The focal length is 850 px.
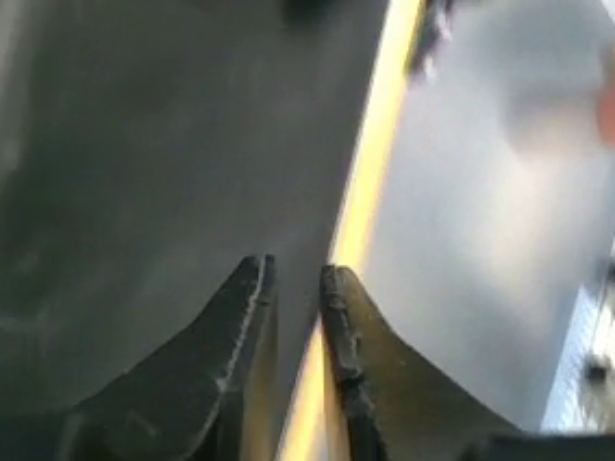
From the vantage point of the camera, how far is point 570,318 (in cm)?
82.3

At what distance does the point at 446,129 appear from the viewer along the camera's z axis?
67.1cm

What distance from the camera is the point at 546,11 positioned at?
785mm

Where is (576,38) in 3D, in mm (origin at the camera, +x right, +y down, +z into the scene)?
(269, -193, 832)

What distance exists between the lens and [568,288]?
818 mm

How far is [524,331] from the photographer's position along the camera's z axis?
0.763 meters

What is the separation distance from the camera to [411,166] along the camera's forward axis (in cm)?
63.8

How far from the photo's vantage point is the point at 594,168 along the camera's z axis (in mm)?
855

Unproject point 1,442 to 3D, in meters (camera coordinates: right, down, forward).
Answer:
(-0.014, 0.009, 0.038)

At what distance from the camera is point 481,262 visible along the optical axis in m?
0.709

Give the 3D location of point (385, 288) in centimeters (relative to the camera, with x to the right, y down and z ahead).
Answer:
(5.7, 4.1, 61.9)

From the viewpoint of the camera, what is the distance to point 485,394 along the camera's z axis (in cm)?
8.5
